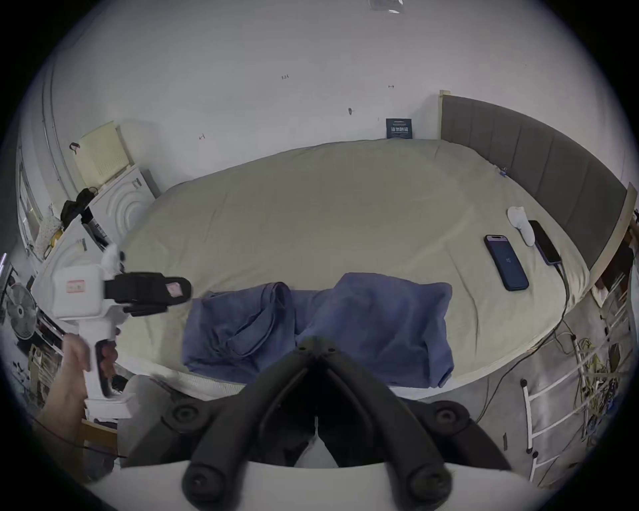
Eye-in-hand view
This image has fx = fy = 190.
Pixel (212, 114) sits 855 mm from the camera.
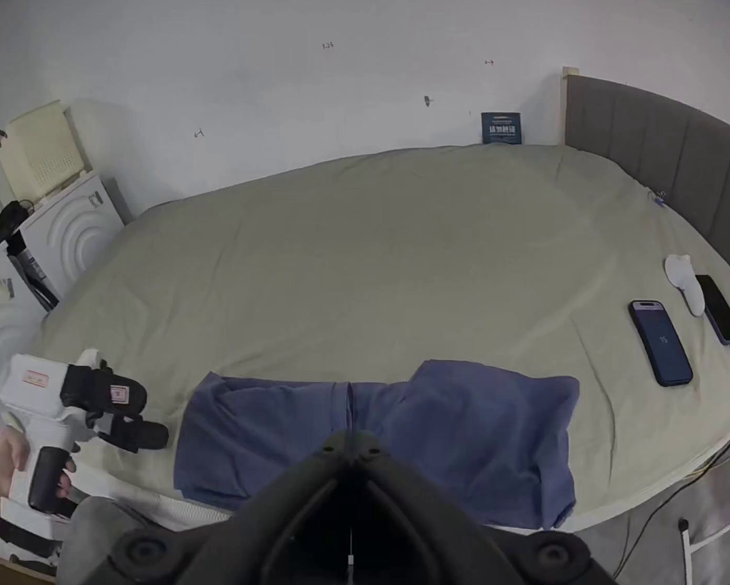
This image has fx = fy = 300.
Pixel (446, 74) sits 928 mm from the camera.
